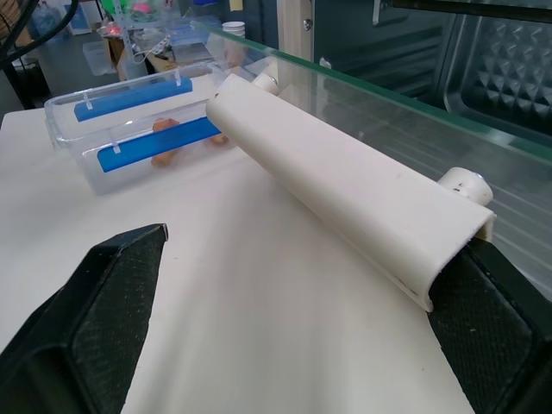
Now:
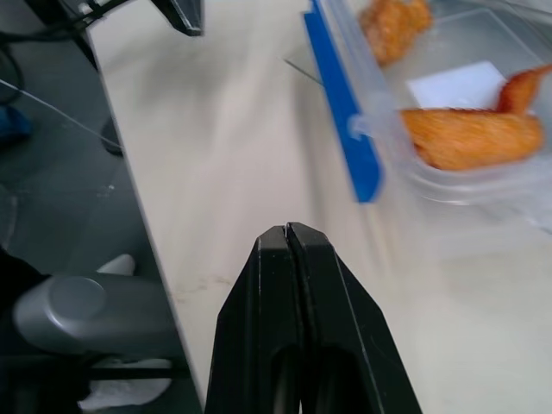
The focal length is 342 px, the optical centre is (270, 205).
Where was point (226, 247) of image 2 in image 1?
out of view
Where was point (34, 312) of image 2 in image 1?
out of view
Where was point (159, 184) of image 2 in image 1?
out of view
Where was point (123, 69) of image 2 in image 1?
[13, 197]
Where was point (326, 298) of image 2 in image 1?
on the gripper
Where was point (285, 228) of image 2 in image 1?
on the gripper
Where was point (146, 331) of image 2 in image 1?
out of view
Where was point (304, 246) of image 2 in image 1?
on the gripper
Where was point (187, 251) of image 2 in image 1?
out of view
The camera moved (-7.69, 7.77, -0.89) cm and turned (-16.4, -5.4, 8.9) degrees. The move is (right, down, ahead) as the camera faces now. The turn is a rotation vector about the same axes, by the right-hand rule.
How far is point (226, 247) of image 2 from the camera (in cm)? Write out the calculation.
Same point in image 1: out of view, so can't triangulate
Depth by eye ≈ 21.2 cm
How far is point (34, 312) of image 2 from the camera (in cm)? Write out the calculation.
Same point in image 1: out of view, so can't triangulate
Depth by eye ≈ 33.8 cm
